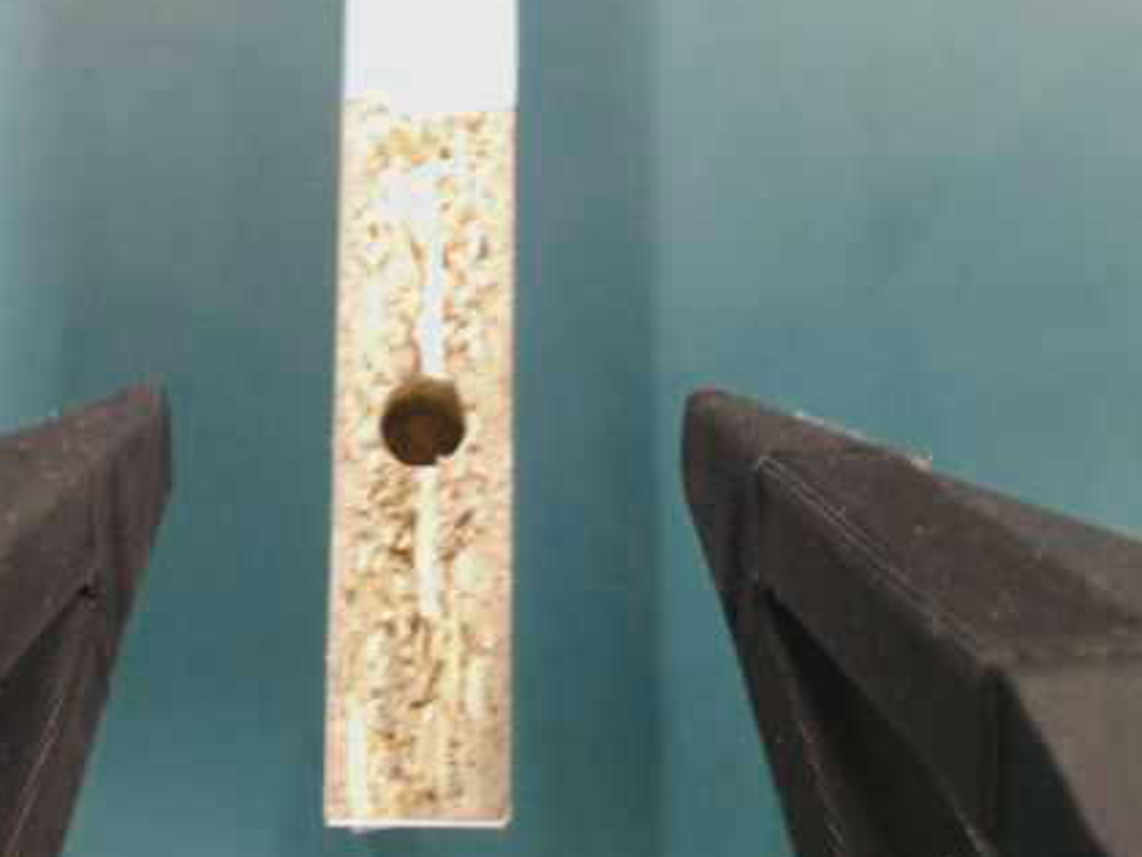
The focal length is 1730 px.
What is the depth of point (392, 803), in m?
0.145
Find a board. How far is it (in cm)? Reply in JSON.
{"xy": [425, 648], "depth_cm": 14.9}
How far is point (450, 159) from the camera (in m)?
0.159
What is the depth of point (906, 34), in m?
0.215
